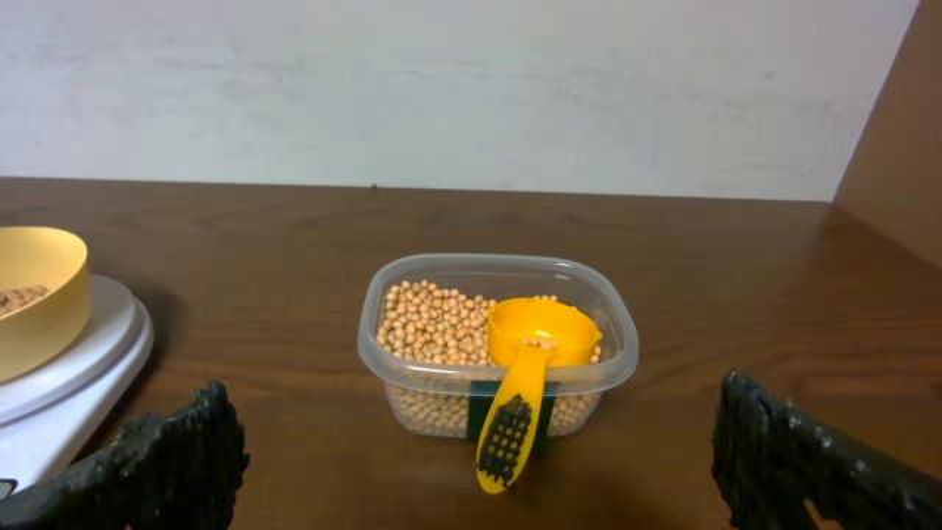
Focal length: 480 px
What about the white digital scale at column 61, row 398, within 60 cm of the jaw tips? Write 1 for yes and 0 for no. 1
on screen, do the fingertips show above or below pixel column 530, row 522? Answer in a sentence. The fingertips appear above pixel column 530, row 522 in the photo.
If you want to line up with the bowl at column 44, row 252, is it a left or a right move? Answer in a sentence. With respect to the fingers, the bowl at column 44, row 252 is located on the left.
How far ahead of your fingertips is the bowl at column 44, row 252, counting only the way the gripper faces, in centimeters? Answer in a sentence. Ignoring sideways offset, the bowl at column 44, row 252 is ahead of the fingertips along the gripper's pointing direction by 21 cm.
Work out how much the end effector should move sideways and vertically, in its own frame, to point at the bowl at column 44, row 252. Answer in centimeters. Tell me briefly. The gripper should go 28 cm left and 5 cm down.
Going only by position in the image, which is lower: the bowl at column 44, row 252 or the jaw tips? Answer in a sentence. In the image, the jaw tips appear lower than the bowl at column 44, row 252.
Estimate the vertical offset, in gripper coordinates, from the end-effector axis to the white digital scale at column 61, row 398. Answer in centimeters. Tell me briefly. It's 11 cm down in the gripper's frame.
